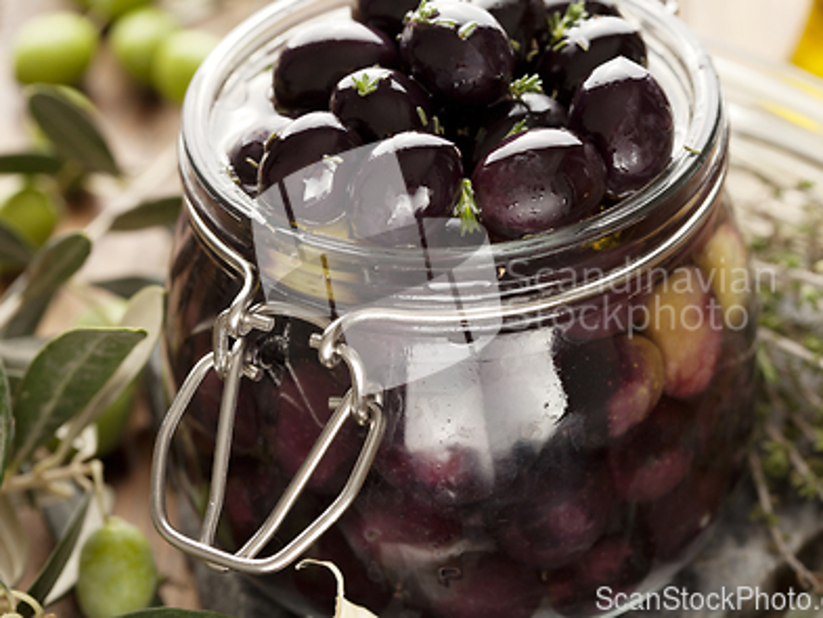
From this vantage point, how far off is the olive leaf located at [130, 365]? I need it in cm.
33.0
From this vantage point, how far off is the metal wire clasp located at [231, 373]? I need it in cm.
27.7
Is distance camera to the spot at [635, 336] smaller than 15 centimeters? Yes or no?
No
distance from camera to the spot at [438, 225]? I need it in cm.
27.1
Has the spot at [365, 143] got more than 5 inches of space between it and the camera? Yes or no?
Yes
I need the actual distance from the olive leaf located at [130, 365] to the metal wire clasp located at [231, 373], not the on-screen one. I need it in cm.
6.1
